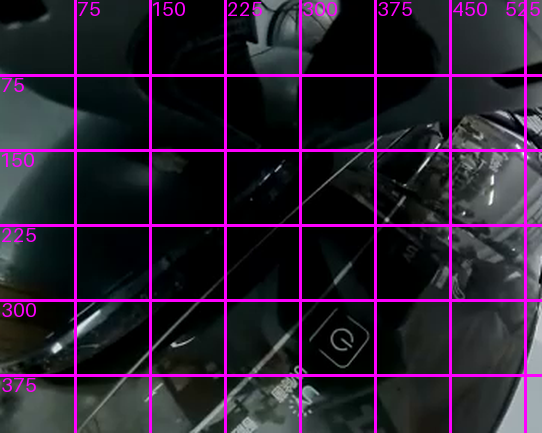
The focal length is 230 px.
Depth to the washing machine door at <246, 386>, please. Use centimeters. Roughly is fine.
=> approx. 7 cm
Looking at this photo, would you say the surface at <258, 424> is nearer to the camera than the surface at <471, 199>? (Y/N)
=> Y
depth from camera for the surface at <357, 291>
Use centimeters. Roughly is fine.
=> approx. 9 cm
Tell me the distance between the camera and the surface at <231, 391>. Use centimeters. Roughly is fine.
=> approx. 7 cm
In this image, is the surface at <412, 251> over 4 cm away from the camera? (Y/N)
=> Y
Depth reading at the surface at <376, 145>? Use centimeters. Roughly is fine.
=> approx. 15 cm
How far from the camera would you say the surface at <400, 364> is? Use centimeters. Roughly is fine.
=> approx. 6 cm
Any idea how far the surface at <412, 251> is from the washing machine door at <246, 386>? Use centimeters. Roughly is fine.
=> approx. 9 cm
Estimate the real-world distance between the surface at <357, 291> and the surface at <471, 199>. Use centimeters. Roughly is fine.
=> approx. 10 cm
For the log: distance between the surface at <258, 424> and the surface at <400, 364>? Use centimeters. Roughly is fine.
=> approx. 6 cm
